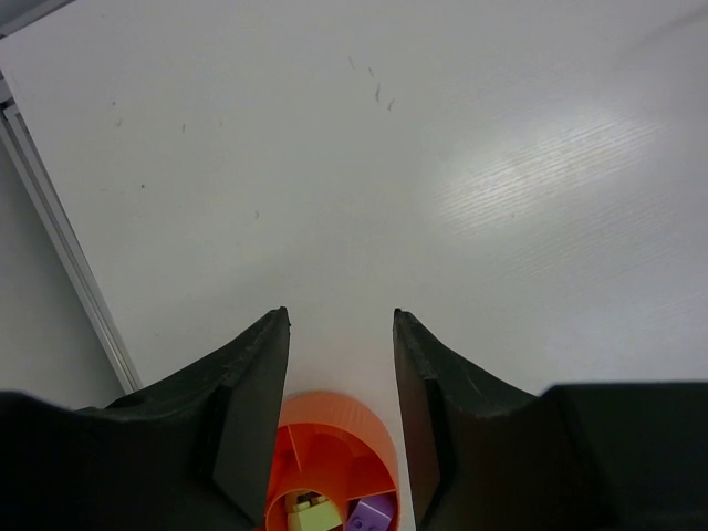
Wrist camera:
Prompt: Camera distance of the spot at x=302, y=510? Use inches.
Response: I'd say 12.9 inches.

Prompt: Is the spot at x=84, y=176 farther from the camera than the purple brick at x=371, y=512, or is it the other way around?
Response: The spot at x=84, y=176 is the farther one.

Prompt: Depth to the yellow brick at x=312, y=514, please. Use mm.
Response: That's 329 millimeters.

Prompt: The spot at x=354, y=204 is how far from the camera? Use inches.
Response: It's 17.0 inches away.

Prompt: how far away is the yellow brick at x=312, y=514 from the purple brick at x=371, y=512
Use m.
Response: Roughly 0.059 meters.

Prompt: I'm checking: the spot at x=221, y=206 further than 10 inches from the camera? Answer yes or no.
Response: yes

